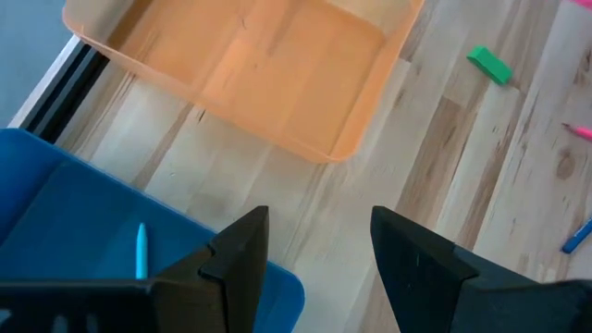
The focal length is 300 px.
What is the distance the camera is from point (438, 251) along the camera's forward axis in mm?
72

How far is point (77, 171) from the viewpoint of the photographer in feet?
0.897

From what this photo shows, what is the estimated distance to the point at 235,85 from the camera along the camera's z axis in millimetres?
304

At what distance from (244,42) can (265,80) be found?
0.157 ft

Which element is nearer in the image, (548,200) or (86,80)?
(86,80)

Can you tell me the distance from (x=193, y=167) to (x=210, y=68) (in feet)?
0.337

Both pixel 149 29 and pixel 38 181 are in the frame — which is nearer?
pixel 38 181

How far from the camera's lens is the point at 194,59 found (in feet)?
0.998

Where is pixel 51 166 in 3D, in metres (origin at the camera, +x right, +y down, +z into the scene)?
(-0.221, -0.003, 0.265)

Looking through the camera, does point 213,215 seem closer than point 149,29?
Yes

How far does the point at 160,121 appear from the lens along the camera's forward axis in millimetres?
291

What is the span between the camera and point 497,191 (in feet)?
1.013

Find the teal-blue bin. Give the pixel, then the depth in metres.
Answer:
(55,230), 0.265 metres

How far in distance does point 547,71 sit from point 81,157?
50.0 centimetres

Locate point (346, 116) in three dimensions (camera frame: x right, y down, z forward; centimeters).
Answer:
(5.0, -5.5, 30.9)

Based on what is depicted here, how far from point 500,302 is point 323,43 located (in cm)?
31.3

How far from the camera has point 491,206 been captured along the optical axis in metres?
0.305

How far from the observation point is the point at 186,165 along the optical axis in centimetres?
28.7
